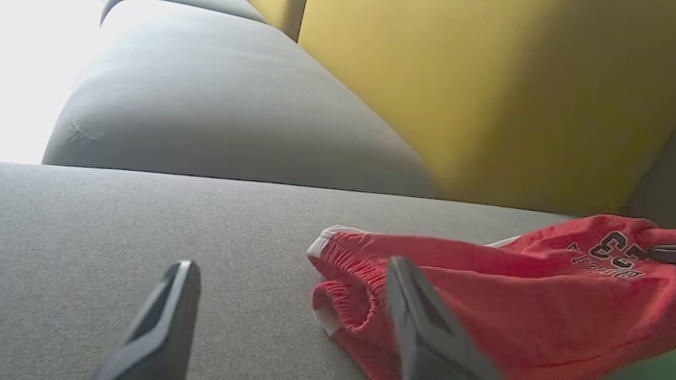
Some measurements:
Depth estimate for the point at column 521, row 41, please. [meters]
around 0.711m
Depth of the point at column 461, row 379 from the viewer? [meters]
around 0.076m
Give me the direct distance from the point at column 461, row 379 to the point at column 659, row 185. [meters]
around 0.901m
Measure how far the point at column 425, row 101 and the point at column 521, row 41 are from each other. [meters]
around 0.209m
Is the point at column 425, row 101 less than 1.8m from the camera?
yep
